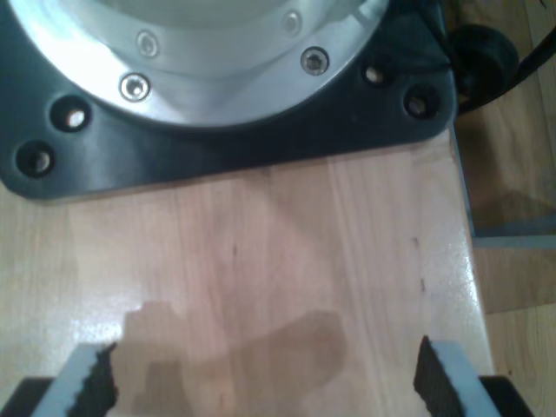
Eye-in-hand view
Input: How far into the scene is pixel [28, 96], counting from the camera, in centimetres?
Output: 16.6 cm
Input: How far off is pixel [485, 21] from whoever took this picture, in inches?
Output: 39.0 in
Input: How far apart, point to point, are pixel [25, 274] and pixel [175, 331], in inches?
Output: 2.0 in
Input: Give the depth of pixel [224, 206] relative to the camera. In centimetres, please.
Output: 17.2 cm
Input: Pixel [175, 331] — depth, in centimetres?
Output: 17.0 cm
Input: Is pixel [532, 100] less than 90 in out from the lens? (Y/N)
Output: Y
